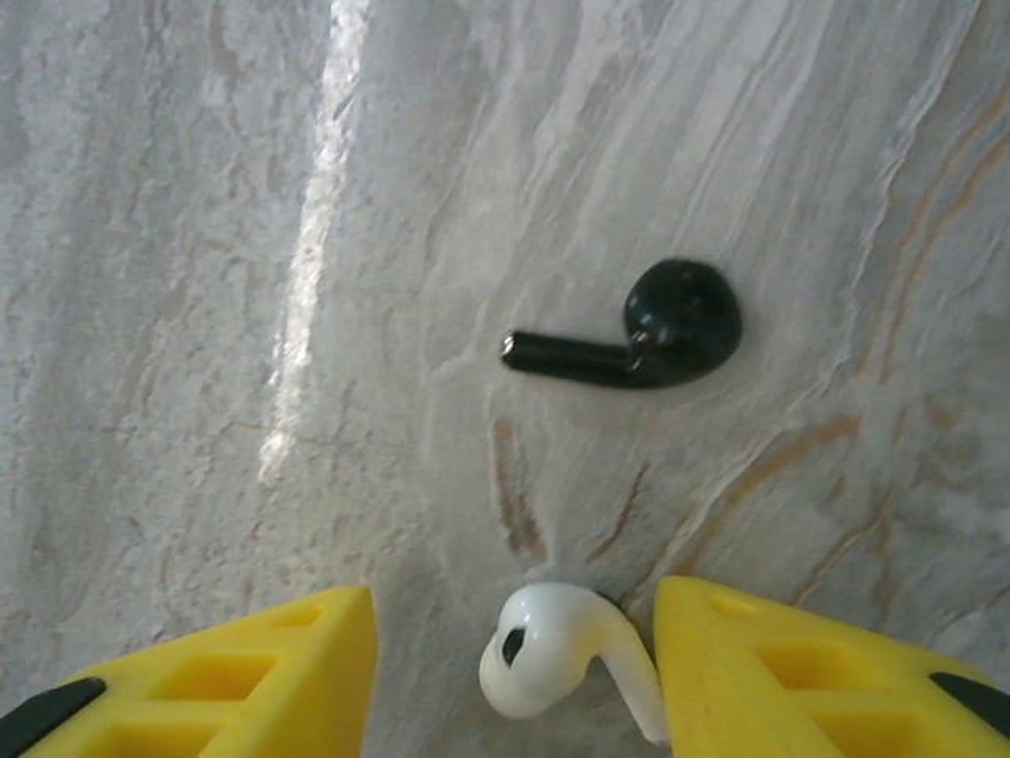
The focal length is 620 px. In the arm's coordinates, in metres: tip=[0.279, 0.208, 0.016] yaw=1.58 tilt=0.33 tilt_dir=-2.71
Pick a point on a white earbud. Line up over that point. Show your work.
White earbud: at (546, 649)
Going straight down, the gripper lands at: (514, 613)
Gap right in the image ≈ 0.005 m
Gap up in the image ≈ 0.000 m
Image right, in the arm's axes = (cos(yaw), sin(yaw)) = (cos(1.58), sin(1.58)) = (-0.009, 1.000)
Image up, in the arm's axes = (-sin(yaw), cos(yaw)) = (-1.000, -0.009)
Move = gap right × image right + gap up × image up = 0.005 × (-0.009, 1.000) + 0.000 × (-1.000, -0.009) = (0.000, 0.005) m
Target = tip + move = (0.279, 0.208) + (0.000, 0.005) = (0.279, 0.213) m
Length of the move = √(0.000² + 0.005²) = 0.005 m
Lined up already (within 0.02 m)? 0.005 < 0.02, so yes
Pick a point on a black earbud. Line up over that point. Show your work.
Black earbud: at (649, 337)
Going straight down, the gripper lands at: (514, 613)
Gap right in the image ≈ 0.018 m
Gap up in the image ≈ 0.042 m
Image right, in the arm's axes = (cos(yaw), sin(yaw)) = (cos(1.58), sin(1.58)) = (-0.009, 1.000)
Image up, in the arm's axes = (-sin(yaw), cos(yaw)) = (-1.000, -0.009)
Move = gap right × image right + gap up × image up = 0.018 × (-0.009, 1.000) + 0.042 × (-1.000, -0.009) = (-0.042, 0.018) m
Target = tip + move = (0.279, 0.208) + (-0.042, 0.018) = (0.237, 0.226) m
Length of the move = √((-0.042)² + 0.018²) = 0.046 m
Lined up already (within 0.02 m)? 0.046 ≥ 0.02, so no
